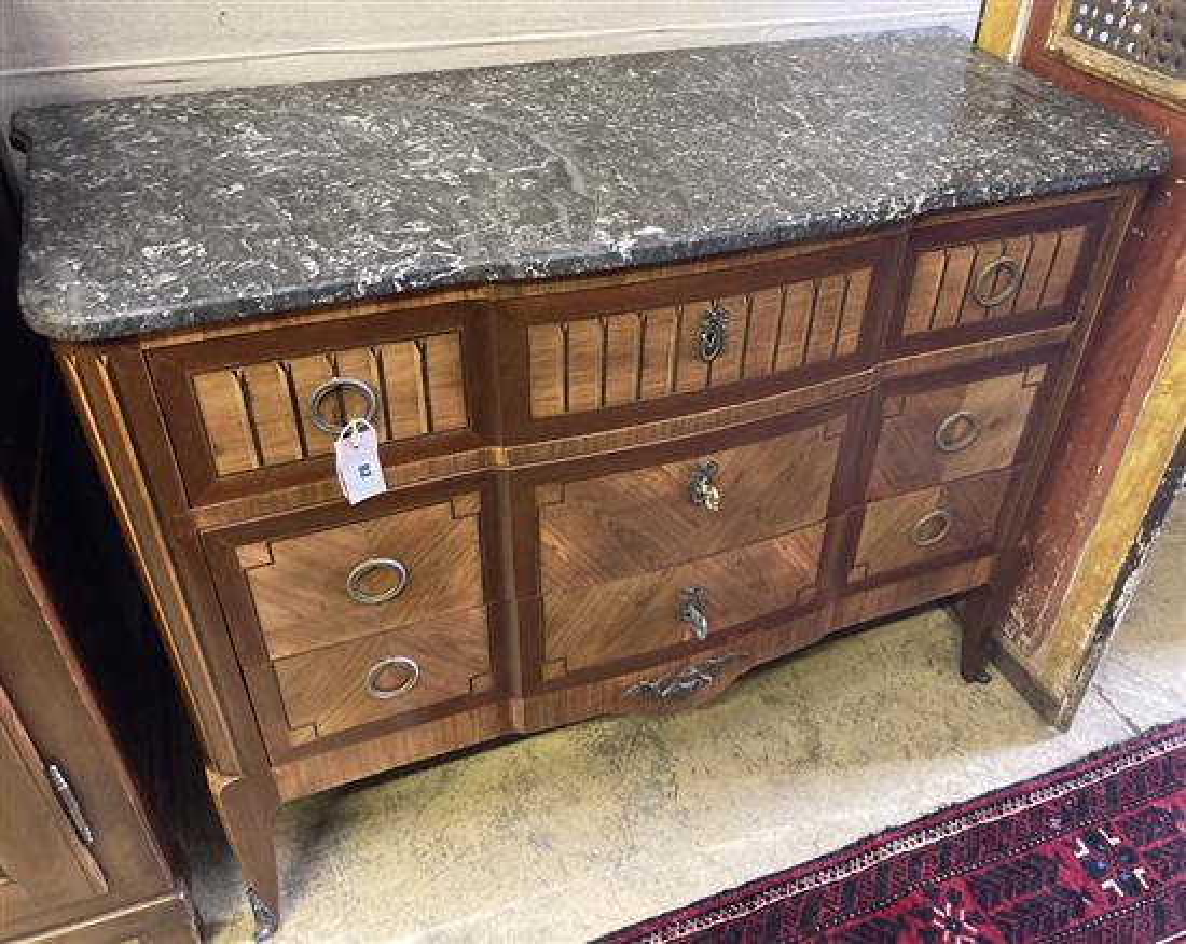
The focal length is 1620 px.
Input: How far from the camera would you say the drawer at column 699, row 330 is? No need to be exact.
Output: About 157 cm.
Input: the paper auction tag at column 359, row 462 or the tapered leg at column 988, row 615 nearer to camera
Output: The paper auction tag, it seems.
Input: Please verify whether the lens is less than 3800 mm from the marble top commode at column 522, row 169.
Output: yes
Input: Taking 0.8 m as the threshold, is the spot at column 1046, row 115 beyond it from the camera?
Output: yes
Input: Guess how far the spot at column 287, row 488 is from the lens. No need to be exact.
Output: Maybe 152 cm.
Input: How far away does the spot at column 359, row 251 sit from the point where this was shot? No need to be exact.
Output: I'd estimate 146 cm.
